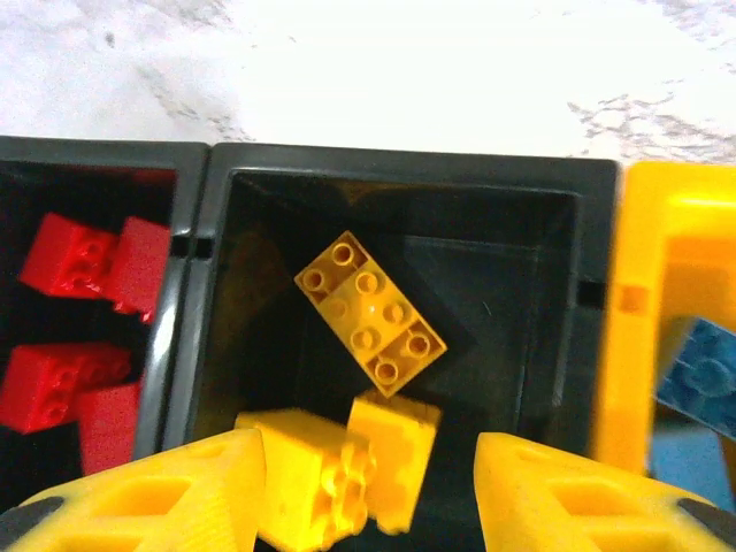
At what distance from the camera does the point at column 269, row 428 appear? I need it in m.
0.146 meters
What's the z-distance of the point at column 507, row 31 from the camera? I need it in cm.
20.5 centimeters
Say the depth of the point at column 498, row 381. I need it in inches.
7.3 inches
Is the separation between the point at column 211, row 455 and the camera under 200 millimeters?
Yes
